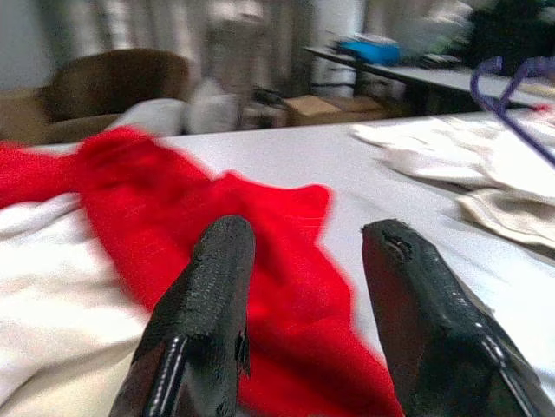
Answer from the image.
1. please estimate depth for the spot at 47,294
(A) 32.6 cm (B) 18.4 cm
(B)
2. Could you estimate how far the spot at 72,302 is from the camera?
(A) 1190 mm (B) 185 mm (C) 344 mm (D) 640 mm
(B)
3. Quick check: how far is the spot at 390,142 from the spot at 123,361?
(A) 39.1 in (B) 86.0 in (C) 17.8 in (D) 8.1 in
(C)
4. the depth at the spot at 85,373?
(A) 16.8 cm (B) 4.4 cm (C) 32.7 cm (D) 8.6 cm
(A)
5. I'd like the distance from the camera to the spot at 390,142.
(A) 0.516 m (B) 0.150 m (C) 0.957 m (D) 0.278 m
(A)
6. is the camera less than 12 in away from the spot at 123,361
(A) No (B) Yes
(B)
